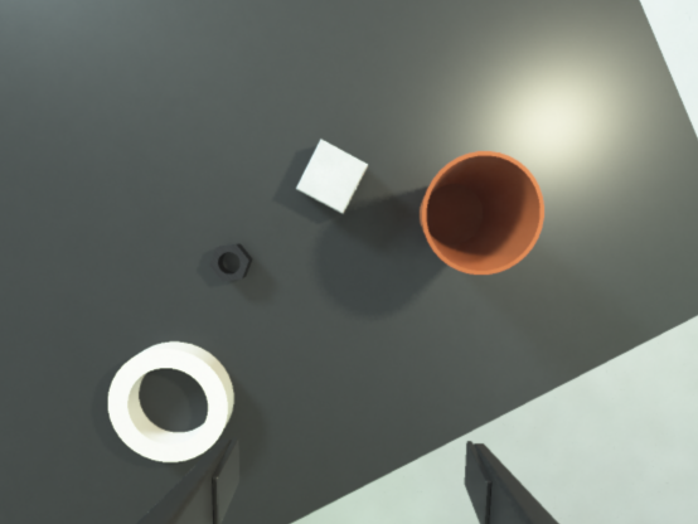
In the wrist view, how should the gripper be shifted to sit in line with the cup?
Right: 0.120 m; up: 0.080 m
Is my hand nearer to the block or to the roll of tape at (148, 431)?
The block
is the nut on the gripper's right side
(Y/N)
N
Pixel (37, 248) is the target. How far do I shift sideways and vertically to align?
Left: 0.301 m; up: 0.047 m
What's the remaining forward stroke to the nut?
0.291 m
